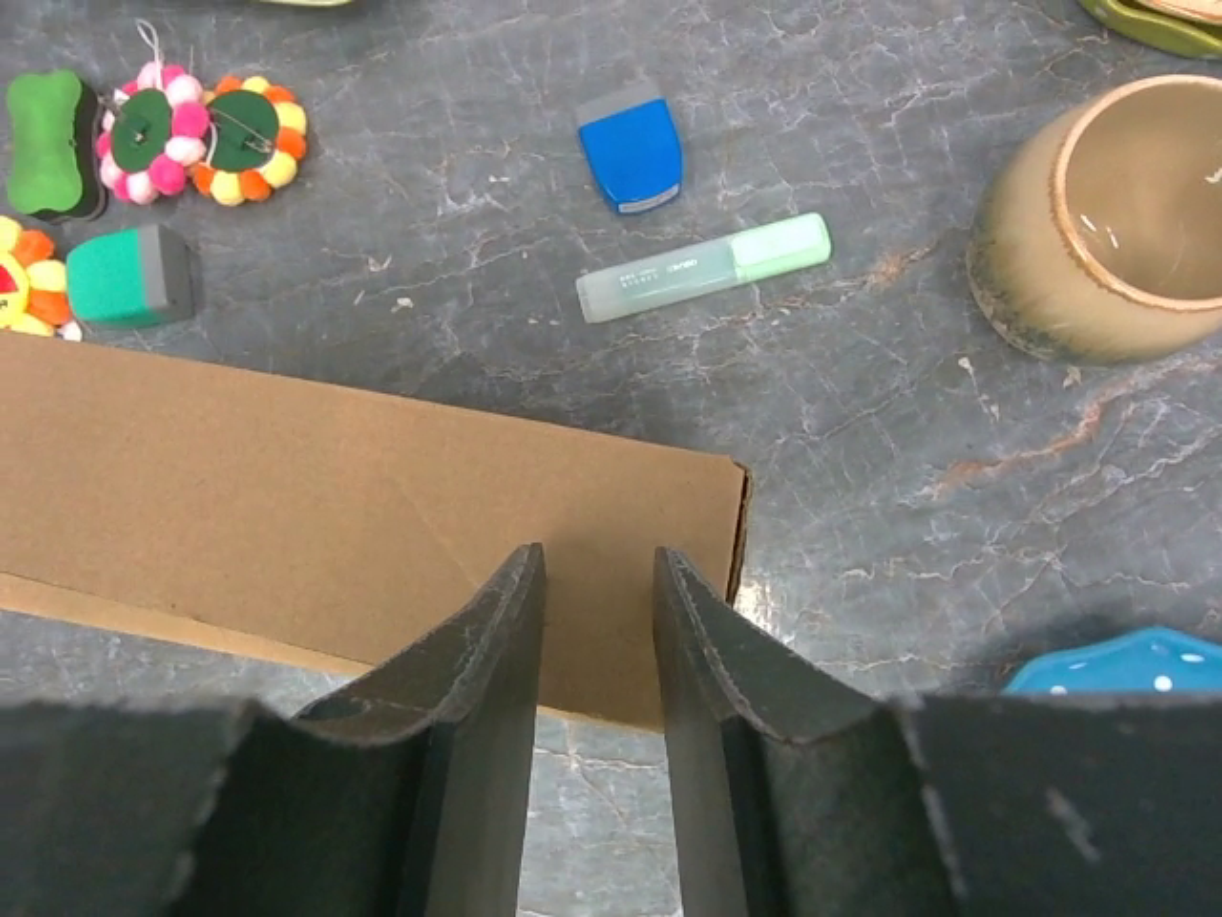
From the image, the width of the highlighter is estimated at 2cm.
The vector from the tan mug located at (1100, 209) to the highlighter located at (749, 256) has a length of 15cm.
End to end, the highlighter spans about 12cm.
